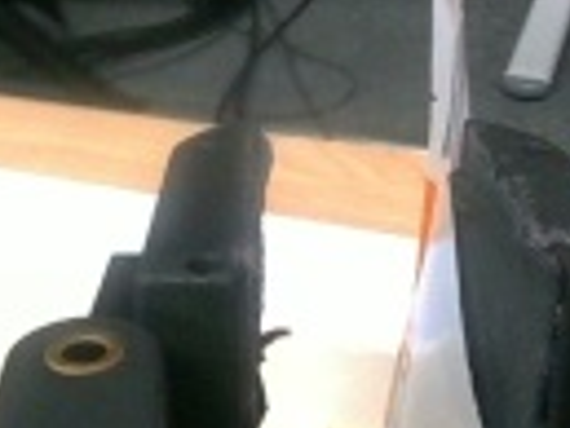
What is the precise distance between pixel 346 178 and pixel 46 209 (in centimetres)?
14.4

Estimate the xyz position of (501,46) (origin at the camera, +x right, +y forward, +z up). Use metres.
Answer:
(0.355, 1.575, 0.277)

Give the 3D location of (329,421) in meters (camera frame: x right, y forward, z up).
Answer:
(0.013, 0.282, -0.060)

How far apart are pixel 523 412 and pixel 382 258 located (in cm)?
32.9

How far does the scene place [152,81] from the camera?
1.596 metres

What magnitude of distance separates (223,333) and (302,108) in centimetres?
145.0

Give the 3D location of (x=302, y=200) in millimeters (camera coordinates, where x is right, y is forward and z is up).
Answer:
(8, 457, 7)

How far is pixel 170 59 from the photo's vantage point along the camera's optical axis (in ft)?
5.389

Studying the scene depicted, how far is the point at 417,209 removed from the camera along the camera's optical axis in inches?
17.29

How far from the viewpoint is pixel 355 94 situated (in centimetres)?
151.9

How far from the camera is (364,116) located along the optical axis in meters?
1.480

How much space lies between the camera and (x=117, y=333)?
7.2 cm

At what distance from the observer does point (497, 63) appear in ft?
5.060

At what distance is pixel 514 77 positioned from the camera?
4.783ft

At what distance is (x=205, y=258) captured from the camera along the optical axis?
78mm
